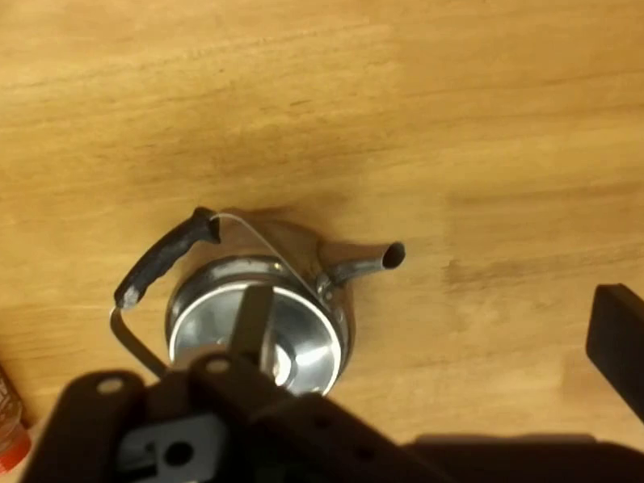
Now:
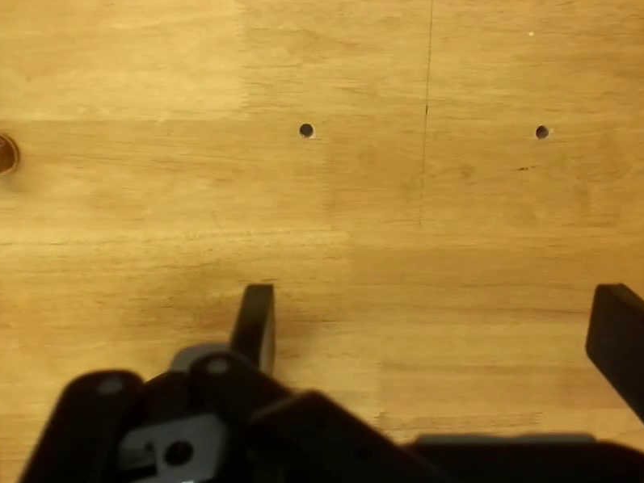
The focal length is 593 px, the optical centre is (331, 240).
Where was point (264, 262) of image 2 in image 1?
[290, 79]
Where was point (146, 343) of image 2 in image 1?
[163, 202]
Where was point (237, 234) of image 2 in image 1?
[252, 45]
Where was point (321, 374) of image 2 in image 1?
[374, 219]
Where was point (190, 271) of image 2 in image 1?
[200, 103]
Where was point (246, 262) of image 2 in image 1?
[267, 82]
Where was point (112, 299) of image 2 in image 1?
[113, 150]
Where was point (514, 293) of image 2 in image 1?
[612, 85]
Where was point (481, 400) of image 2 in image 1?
[575, 232]
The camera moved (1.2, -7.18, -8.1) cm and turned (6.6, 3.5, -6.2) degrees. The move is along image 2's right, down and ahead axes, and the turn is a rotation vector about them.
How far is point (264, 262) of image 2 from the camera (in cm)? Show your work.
Match in image 1: (290, 79)
Lens distortion: small
Without the rotation = (290, 79) rotated by (-6.6, -3.5, 6.2) degrees = (269, 144)
Shift in y = 144 - 262 = -118 px
Pixels from centre = 144 - 240 = -96 px
Depth = (focal length · move down - pixels from centre · move ahead) / shift = (593 · (-7.18) - (-96) · (-8.1)) / (-118) = (-4257.74 - 777.6) / (-118) = -5035.34 / (-118) = 42.7 cm
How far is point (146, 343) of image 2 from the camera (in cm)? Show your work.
Match in image 1: (163, 202)
Lens distortion: small
Without the rotation = (163, 202) rotated by (-6.6, -3.5, 6.2) degrees = (125, 250)
Shift in y = 250 - 343 = -93 px
Pixels from centre = 250 - 240 = 10 px
Depth = (focal length · move down - pixels from centre · move ahead) / shift = (593 · (-7.18) - 10 · (-8.1)) / (-93) = (-4257.74 - (-81)) / (-93) = -4176.74 / (-93) = 44.9 cm
